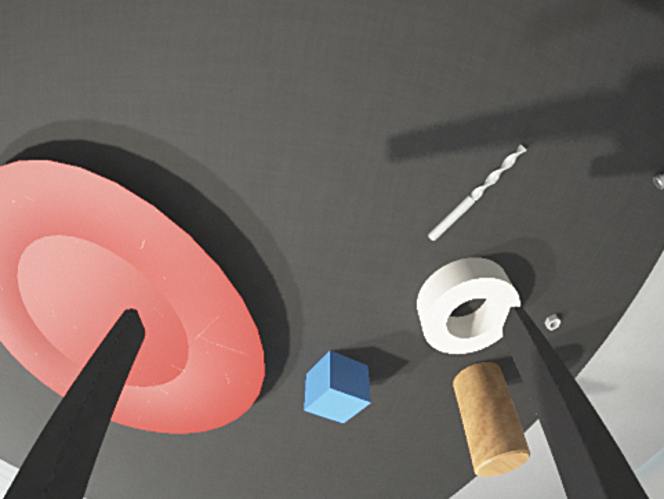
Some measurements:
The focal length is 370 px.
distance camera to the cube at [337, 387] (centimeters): 21.3
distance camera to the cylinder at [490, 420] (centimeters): 20.4
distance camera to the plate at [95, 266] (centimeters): 19.4
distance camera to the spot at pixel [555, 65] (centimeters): 13.6
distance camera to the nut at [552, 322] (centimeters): 22.5
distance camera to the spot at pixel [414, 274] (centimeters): 20.1
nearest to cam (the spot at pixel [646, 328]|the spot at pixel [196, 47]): spot at pixel [196, 47]
